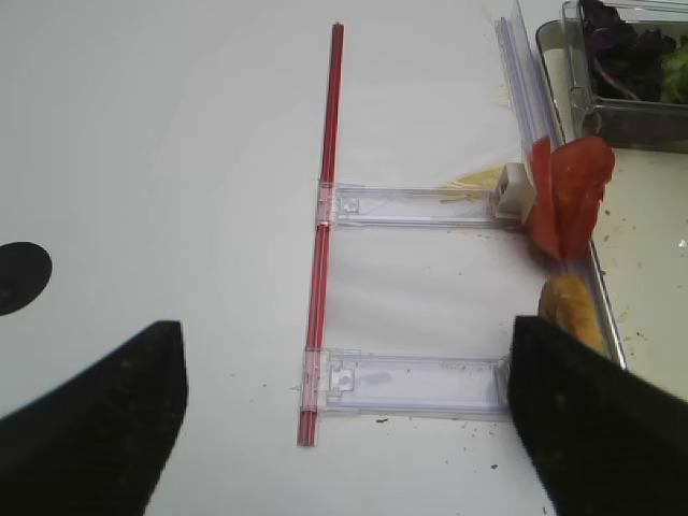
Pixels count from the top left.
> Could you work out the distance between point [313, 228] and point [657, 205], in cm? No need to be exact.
About 25 cm, straight-line.
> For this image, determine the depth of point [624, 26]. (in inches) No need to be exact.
17 in from the camera.
